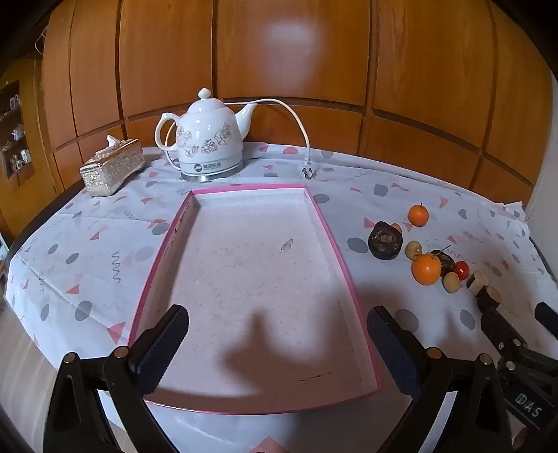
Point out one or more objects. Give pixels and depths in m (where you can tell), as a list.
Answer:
- shallow pink tray (340, 266): 0.201 m
- white floral kettle (208, 139): 0.367 m
- patterned tablecloth (88, 244)

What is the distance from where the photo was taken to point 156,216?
0.320m

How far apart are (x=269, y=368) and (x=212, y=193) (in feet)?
0.878

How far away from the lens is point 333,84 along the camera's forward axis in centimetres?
38.7

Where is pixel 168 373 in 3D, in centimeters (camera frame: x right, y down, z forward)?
(-9.1, 10.9, 13.8)

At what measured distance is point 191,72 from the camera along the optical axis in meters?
0.405

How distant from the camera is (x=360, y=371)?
0.143 m

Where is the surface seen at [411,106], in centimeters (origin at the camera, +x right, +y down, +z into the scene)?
(32.9, -33.3, 36.8)

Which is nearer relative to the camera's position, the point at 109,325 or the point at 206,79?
the point at 109,325

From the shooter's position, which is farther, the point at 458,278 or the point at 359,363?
the point at 458,278

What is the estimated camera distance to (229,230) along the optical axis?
284 mm

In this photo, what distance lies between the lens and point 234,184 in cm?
38.1

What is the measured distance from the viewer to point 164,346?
0.075 meters

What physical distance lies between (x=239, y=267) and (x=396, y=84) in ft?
1.731

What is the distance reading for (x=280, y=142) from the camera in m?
0.507

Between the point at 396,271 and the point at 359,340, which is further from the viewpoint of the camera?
the point at 396,271

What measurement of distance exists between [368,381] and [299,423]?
61 mm

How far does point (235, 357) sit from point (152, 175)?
0.497 metres
